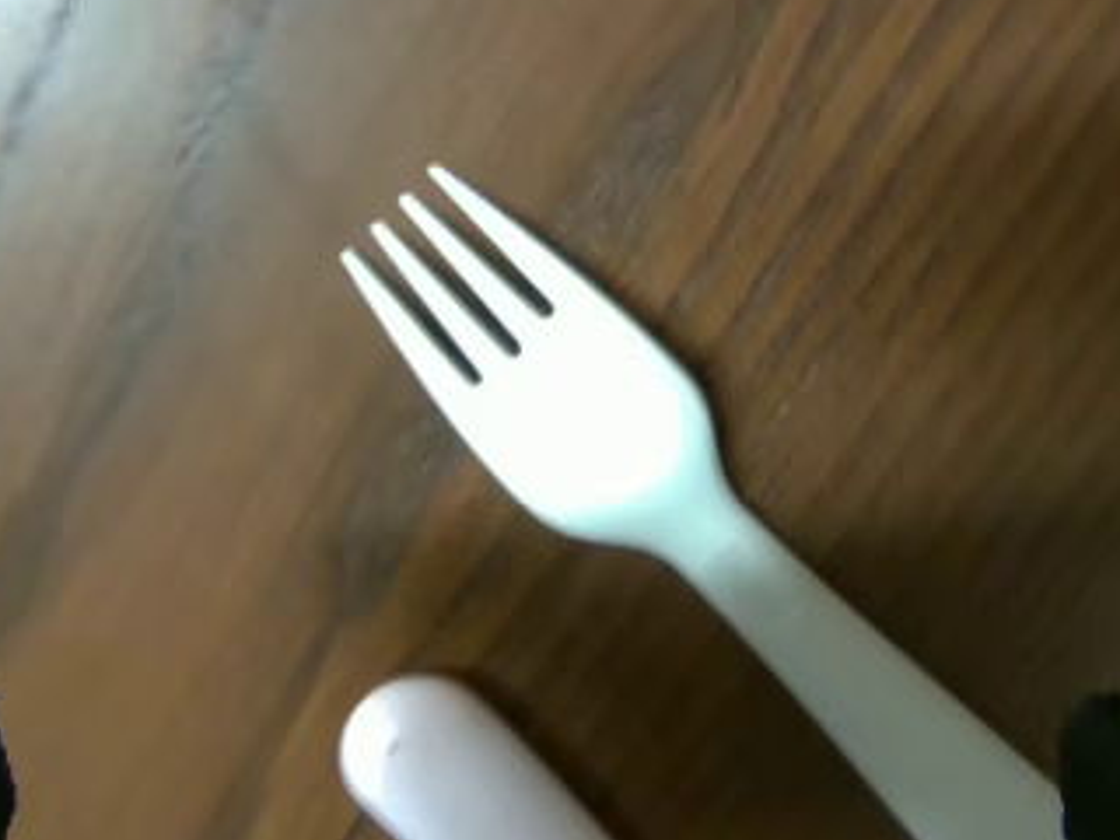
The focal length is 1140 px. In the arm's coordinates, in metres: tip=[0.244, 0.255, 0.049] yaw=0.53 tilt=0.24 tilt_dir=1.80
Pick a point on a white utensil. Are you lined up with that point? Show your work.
White utensil: pixel (453, 785)
Where the gripper would land: (480, 495)
Error right in the image ≈ -0.004 m
Error up in the image ≈ -0.043 m
Image right, in the arm's axes = (cos(yaw), sin(yaw)) = (cos(0.53), sin(0.53)) = (0.863, 0.506)
Image up, in the arm's axes = (-sin(yaw), cos(yaw)) = (-0.506, 0.863)
Move = error right * image right + error up * image up = -0.004 * (0.863, 0.506) + (-0.043) * (-0.506, 0.863) = (0.018, -0.039) m
Target = tip + move = (0.244, 0.255) + (0.018, -0.039) = (0.262, 0.216) m
Distance to move = sqrt(0.018^2 + (-0.039)^2) = 0.043 m
Lined up (within 0.02 m)? 0.043 >= 0.02, so no
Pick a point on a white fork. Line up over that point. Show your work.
White fork: pixel (586, 421)
Where the gripper would land: (480, 495)
Error right in the image ≈ 0.013 m
Error up in the image ≈ 0.013 m
Image right, in the arm's axes = (cos(yaw), sin(yaw)) = (cos(0.53), sin(0.53)) = (0.863, 0.506)
Image up, in the arm's axes = (-sin(yaw), cos(yaw)) = (-0.506, 0.863)
Move = error right * image right + error up * image up = 0.013 * (0.863, 0.506) + 0.013 * (-0.506, 0.863) = (0.005, 0.018) m
Target = tip + move = (0.244, 0.255) + (0.005, 0.018) = (0.249, 0.273) m
Distance to move = sqrt(0.005^2 + 0.018^2) = 0.019 m
Lined up before the move (within 0.02 m)? 0.019 < 0.02, so yes
